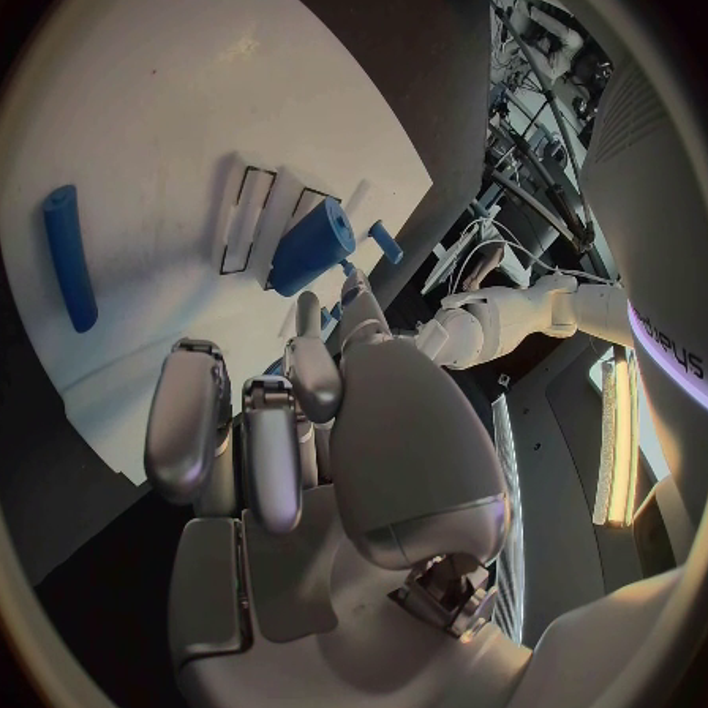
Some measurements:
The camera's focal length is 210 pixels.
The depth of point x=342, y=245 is 11.7 centimeters.
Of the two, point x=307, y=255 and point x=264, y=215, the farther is point x=307, y=255.
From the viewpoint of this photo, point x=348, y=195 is 16.0 centimeters away.
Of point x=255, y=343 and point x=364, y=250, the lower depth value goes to point x=255, y=343.
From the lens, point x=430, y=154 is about 20.0 centimeters away.
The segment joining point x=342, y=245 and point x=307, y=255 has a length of 2.2 centimeters.
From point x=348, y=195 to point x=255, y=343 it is 15.7 centimeters.
